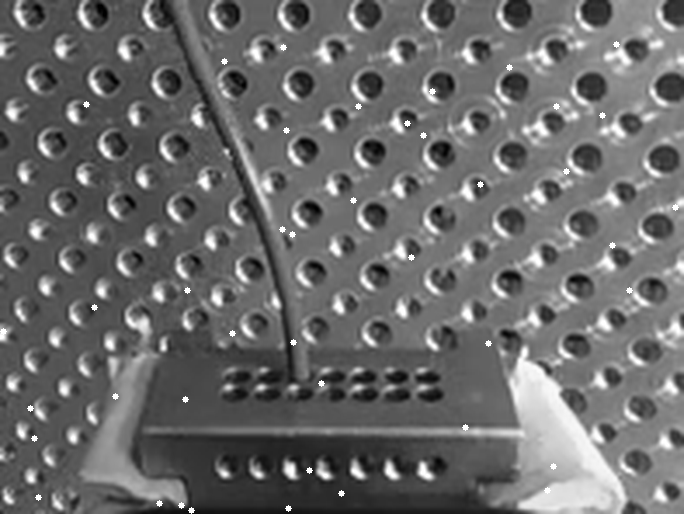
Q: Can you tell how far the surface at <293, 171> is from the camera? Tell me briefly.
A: It's about 0.310 m away.
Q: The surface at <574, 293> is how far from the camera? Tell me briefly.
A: Approximately 0.312 m.
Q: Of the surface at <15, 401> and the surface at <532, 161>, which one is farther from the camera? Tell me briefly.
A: The farther one is the surface at <15, 401>.
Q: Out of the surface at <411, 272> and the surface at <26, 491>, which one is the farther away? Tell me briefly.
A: The surface at <26, 491> is the farther one.
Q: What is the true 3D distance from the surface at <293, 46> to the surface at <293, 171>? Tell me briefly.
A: Close to 0.038 m.
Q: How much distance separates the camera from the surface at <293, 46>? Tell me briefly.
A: The depth is 0.293 m.
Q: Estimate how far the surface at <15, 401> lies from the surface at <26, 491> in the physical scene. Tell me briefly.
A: They're about 0.041 m apart.
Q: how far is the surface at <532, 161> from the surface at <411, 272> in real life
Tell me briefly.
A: Straight line: 0.051 m.
